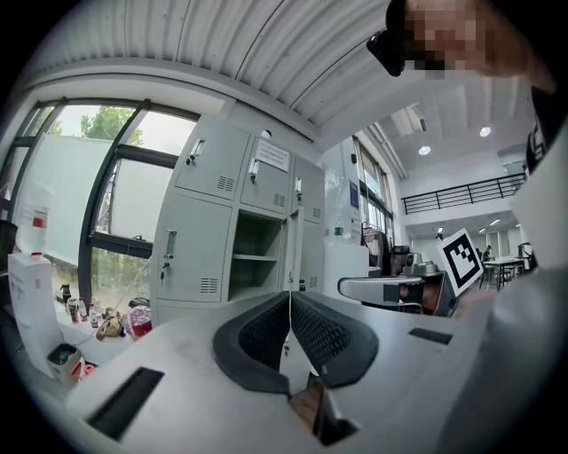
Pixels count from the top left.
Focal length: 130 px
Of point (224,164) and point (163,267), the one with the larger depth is point (224,164).
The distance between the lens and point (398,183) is 518.7 centimeters.
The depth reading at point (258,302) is 8.6 centimeters.
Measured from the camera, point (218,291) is 49.4 centimeters away.
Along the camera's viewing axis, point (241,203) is 60.0 centimeters out.
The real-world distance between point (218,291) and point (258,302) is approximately 53.1 centimeters.
